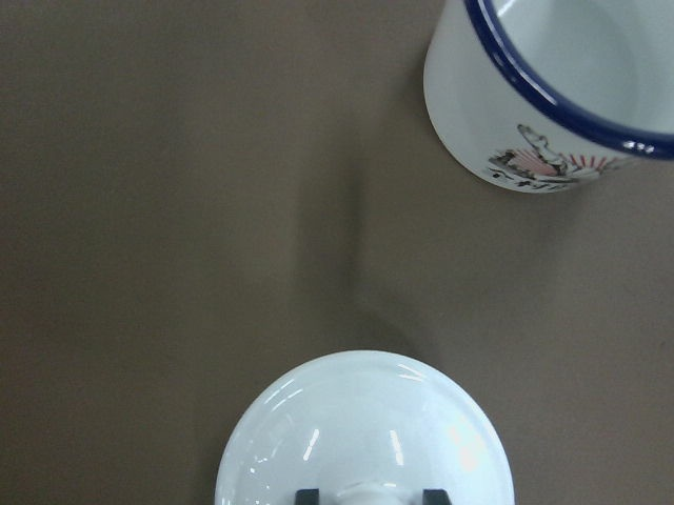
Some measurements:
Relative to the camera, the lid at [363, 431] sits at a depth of 166 mm.
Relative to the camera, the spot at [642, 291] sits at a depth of 209 mm.
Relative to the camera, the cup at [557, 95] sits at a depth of 124 mm.
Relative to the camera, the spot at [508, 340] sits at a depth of 209 mm.
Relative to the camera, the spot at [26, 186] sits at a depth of 216 mm.
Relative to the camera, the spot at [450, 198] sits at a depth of 211 mm.
